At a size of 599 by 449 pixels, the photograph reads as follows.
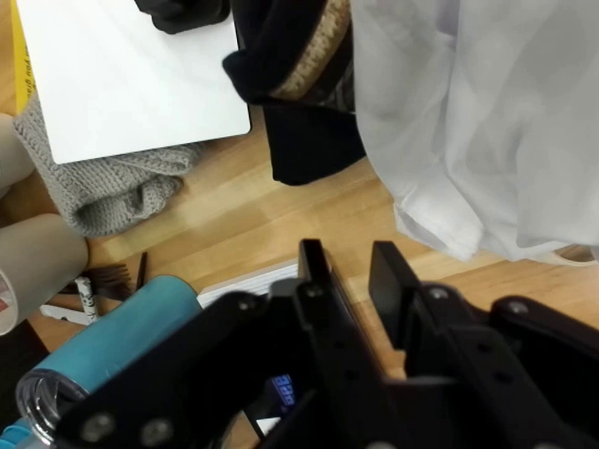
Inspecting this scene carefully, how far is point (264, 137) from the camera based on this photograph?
399 mm

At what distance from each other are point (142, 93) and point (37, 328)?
395mm

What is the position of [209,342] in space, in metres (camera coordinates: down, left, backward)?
(0.026, 0.020, -0.101)

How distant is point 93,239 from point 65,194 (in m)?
0.096

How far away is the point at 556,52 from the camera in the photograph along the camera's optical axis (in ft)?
0.637

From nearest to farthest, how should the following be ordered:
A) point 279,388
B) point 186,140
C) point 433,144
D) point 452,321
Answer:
point 452,321 → point 433,144 → point 186,140 → point 279,388

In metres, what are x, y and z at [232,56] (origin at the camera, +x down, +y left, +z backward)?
(-0.068, 0.027, -0.183)

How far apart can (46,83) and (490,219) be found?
0.376 m

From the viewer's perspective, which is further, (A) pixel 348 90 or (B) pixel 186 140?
(B) pixel 186 140

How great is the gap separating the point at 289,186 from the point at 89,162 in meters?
0.186

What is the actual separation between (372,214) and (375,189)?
0.072 feet

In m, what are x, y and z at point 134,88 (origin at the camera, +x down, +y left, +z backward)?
(-0.112, 0.137, -0.370)

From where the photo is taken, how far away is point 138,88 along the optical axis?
1.211 feet

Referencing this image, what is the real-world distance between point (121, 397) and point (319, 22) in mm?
139

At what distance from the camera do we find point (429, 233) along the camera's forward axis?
32.5 centimetres

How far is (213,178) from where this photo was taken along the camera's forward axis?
0.428 metres

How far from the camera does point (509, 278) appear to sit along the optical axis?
0.380 metres

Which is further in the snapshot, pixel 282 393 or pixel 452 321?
pixel 282 393

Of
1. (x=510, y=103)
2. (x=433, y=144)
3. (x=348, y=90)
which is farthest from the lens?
(x=433, y=144)

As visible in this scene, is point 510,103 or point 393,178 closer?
point 510,103

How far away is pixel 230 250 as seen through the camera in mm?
451

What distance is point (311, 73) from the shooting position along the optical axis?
174mm

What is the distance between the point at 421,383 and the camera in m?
0.096
